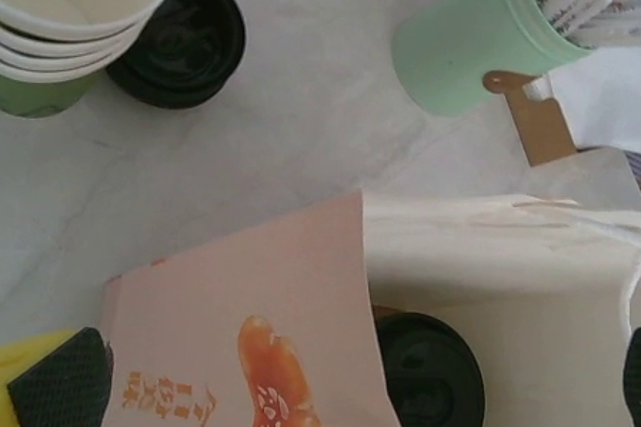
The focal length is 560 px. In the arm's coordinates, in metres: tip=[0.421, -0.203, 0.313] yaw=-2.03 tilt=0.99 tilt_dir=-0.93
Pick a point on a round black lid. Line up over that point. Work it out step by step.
Round black lid: at (189, 47)
Going straight down, the gripper lands at: (73, 368)
Offset right in the image ≈ 0.031 m
Offset up in the image ≈ 0.198 m
Image right, in the arm's axes = (cos(yaw), sin(yaw)) = (cos(-2.03), sin(-2.03)) = (-0.443, -0.896)
Image up, in the arm's axes = (-sin(yaw), cos(yaw)) = (0.896, -0.443)
Move = offset right × image right + offset up × image up = 0.031 × (-0.443, -0.896) + 0.198 × (0.896, -0.443) = (0.164, -0.115) m
Target = tip + move = (0.421, -0.203) + (0.164, -0.115) = (0.585, -0.318) m
Distance to move = √(0.164² + (-0.115)²) = 0.200 m
Lined up to begin with (within 0.02 m)? 0.200 ≥ 0.02, so no
